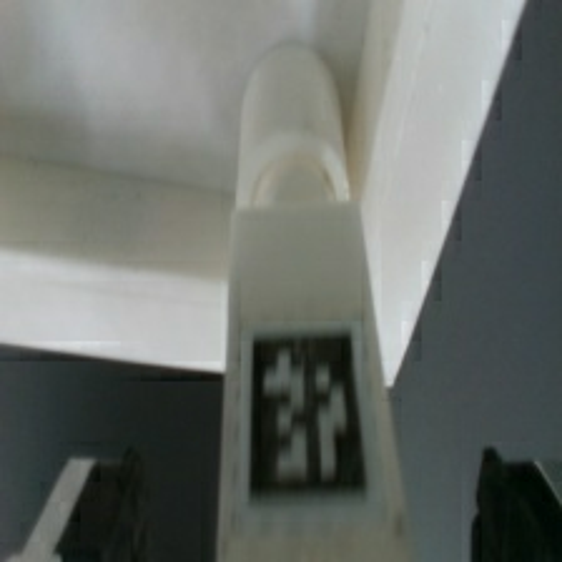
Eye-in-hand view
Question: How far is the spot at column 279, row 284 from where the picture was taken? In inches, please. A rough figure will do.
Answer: 3 in

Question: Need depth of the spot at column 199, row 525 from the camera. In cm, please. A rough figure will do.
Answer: 25 cm

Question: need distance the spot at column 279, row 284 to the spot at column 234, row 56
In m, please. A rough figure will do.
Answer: 0.06 m

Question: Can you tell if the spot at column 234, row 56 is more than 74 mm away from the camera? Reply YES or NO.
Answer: YES

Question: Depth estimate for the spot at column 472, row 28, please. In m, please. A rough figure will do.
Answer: 0.09 m

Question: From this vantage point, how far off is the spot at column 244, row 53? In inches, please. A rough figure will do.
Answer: 5 in

